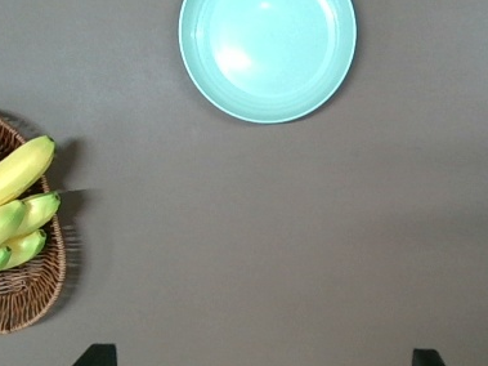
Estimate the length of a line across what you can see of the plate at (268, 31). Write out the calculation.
Real size ≈ 19.8 cm
Edges: (179, 31), (356, 31)
Size in pixels = 356 - 179 = 177 px
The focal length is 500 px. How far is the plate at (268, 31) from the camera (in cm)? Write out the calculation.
Distance from the camera = focal length * real size / size in pixels = 500 * 19.8 / 177 = 55.9 cm
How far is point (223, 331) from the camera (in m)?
0.64
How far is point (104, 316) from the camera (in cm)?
64.0
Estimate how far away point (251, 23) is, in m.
0.57
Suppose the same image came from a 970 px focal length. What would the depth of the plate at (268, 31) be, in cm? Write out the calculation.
Distance from the camera = focal length * real size / size in pixels = 970 * 19.8 / 177 = 108.5 cm
